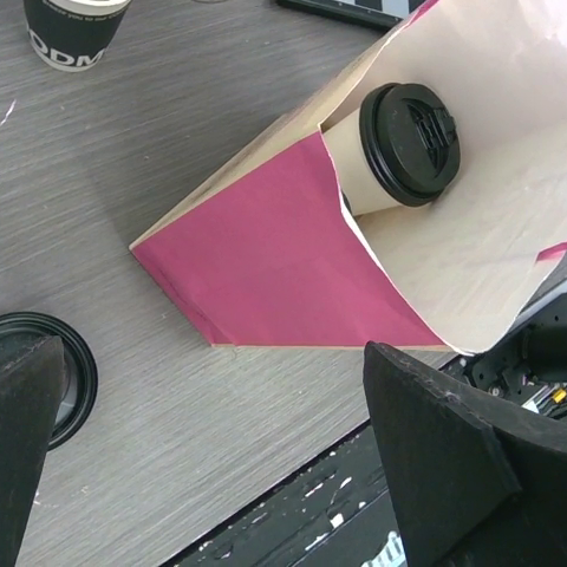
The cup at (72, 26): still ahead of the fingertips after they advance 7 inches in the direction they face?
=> yep
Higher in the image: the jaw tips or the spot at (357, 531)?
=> the jaw tips
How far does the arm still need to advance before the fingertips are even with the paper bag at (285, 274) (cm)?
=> approx. 8.7 centimetres
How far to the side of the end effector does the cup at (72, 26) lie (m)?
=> 0.100 metres to the left
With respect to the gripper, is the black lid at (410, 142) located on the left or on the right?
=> right
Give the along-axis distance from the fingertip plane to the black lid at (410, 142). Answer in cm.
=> approx. 21.6 centimetres
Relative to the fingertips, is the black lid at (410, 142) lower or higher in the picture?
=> higher
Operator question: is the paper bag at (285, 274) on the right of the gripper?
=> yep
